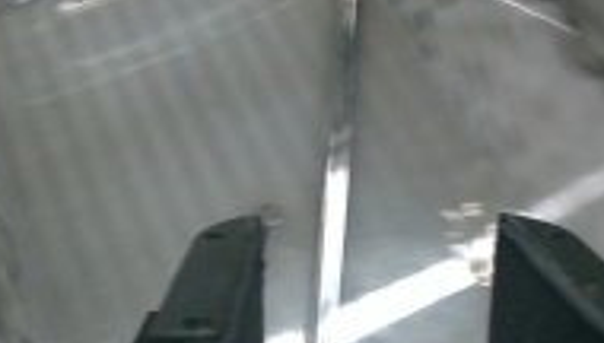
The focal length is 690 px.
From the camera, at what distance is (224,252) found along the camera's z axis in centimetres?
9.3

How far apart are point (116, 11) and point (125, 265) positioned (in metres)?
0.10

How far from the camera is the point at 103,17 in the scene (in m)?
0.25

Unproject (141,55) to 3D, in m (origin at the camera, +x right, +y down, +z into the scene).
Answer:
(-0.055, -0.039, 0.243)

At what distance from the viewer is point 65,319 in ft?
0.66

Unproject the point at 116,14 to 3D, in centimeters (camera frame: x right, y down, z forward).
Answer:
(-6.6, -5.5, 25.2)

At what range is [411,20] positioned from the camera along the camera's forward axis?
24.5cm

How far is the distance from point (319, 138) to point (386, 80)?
31 mm

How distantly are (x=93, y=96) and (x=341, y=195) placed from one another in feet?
0.30

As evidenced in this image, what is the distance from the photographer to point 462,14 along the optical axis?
247 mm

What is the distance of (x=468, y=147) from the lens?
22.2 cm

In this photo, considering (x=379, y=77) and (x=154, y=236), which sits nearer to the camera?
(x=154, y=236)

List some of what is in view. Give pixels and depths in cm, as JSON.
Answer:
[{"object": "chopstick", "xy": [332, 255], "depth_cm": 20.7}]

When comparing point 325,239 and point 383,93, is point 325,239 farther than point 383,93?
No

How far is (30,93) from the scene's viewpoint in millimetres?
237

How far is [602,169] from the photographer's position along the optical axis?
0.22 metres

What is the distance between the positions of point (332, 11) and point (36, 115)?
10.7cm
